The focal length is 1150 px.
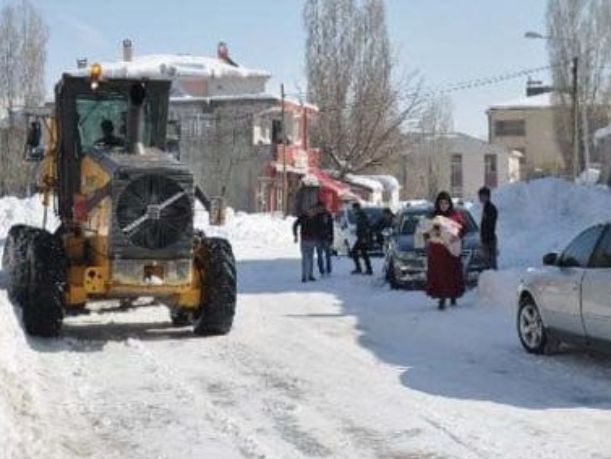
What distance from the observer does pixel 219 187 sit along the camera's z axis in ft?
209

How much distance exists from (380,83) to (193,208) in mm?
54885

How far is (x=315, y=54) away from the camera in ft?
218

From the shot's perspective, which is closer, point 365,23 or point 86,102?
point 86,102

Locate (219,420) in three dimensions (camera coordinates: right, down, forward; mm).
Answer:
(-626, 1395, 8376)

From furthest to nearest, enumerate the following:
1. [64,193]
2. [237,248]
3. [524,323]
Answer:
[237,248], [64,193], [524,323]

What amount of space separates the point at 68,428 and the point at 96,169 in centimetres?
574

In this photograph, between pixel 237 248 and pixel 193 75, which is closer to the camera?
pixel 237 248

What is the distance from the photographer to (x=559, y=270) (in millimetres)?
11312

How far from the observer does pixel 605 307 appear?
10.1 m

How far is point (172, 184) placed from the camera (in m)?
12.8

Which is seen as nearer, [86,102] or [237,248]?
[86,102]

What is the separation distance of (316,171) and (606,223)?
57734 mm

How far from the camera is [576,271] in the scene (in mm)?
10904

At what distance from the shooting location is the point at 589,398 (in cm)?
907

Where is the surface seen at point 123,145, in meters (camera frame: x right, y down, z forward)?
(-2.21, -1.03, 14.02)

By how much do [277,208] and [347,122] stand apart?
22.8 ft

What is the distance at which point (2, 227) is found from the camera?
45642 mm

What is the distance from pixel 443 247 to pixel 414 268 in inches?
168

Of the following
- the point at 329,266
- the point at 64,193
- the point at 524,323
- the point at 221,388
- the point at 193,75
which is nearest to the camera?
the point at 221,388

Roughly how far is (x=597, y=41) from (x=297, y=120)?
59.5ft

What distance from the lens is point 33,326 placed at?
12721 millimetres

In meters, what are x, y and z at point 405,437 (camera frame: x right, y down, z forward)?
(0.68, 1.40, 7.71)
